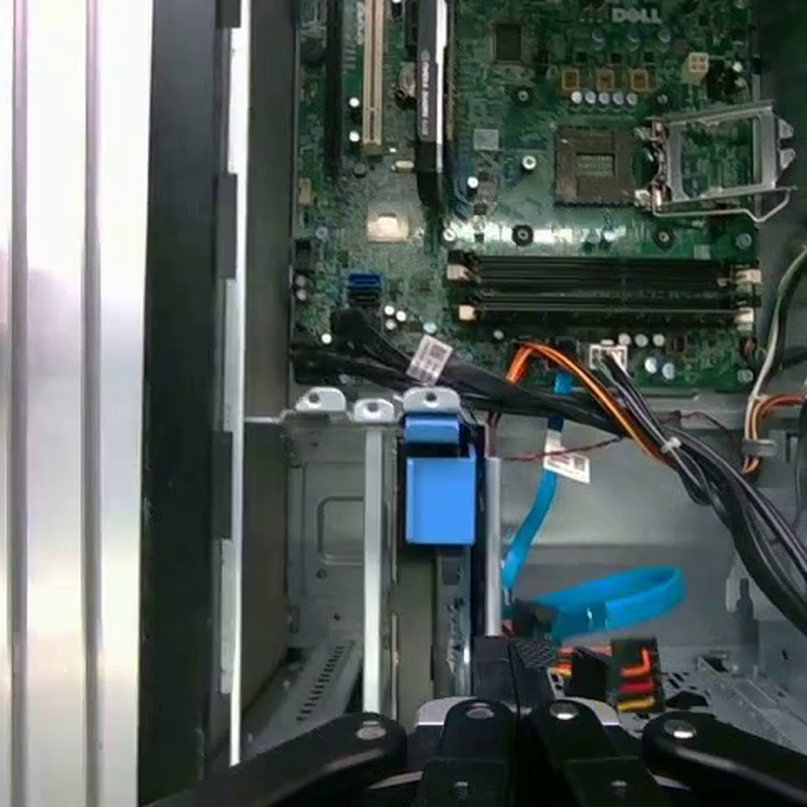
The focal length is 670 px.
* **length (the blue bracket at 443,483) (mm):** 40
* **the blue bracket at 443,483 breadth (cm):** 2.2
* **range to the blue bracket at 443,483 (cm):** 20.6
